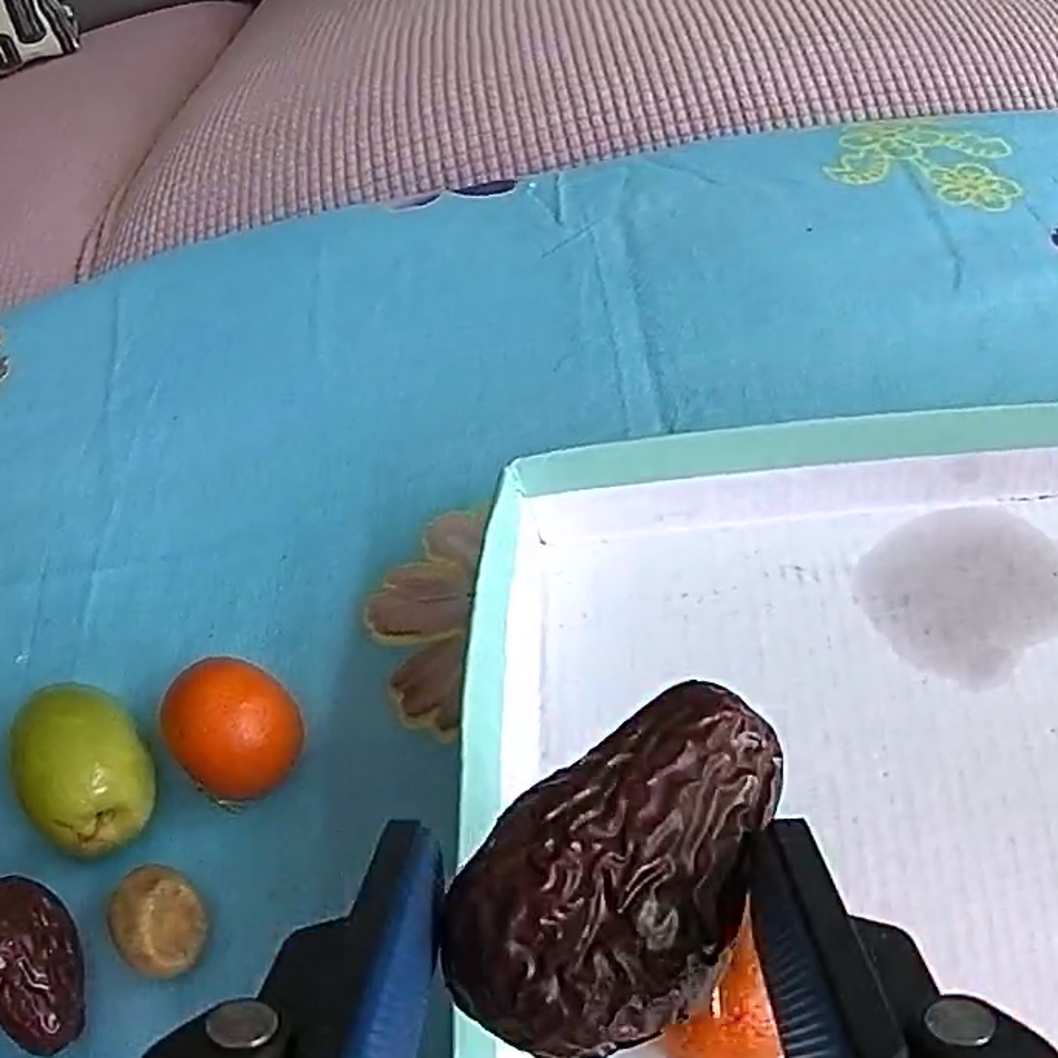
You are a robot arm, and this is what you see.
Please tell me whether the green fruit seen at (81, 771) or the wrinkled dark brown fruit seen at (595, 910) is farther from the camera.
the green fruit
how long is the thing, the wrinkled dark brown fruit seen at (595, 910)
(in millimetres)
~56 mm
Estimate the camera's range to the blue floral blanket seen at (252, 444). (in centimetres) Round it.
~30 cm
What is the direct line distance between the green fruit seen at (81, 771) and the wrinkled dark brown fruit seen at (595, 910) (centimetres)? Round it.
~16 cm
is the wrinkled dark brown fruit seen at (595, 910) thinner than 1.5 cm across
no
